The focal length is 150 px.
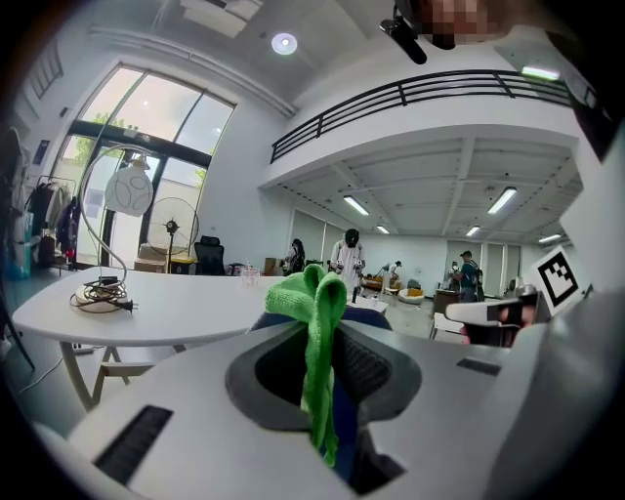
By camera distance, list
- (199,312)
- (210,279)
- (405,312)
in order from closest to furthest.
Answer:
(199,312), (210,279), (405,312)

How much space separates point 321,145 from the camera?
1987mm

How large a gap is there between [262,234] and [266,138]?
2480 millimetres

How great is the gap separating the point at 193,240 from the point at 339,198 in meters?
3.58

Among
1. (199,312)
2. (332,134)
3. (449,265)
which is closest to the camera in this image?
(199,312)

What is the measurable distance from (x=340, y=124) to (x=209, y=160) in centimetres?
267.3

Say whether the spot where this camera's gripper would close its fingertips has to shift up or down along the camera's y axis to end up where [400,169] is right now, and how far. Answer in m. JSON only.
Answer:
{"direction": "up", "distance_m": 1.454}

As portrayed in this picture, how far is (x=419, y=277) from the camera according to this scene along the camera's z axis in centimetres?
496.5

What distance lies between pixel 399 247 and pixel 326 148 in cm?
499.1

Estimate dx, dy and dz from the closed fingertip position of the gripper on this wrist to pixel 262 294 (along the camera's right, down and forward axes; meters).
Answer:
(-0.234, 0.137, 0.489)

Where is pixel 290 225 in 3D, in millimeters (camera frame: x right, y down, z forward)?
(-671, -686, 3972)

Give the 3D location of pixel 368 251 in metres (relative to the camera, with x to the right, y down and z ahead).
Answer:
(2.272, 0.055, 6.074)

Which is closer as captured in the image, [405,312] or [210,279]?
[210,279]

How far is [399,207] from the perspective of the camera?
12.222 ft

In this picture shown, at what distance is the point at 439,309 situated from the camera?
2866 mm

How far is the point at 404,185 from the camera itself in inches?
95.64

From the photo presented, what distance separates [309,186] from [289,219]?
105.5 cm

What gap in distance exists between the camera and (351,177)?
2.50m

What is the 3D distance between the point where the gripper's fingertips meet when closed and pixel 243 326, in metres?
0.30

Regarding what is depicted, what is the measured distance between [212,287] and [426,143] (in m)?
2.66

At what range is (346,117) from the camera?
1975mm

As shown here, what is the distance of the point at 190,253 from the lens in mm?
2368

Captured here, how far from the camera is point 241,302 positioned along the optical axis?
46.1cm

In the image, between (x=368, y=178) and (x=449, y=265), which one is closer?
(x=368, y=178)

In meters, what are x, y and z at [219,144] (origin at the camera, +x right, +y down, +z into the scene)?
(-2.016, -2.239, 2.395)

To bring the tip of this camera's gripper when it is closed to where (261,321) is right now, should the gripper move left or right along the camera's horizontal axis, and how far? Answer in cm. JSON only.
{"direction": "left", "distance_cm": 11.9}

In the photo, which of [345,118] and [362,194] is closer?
[345,118]
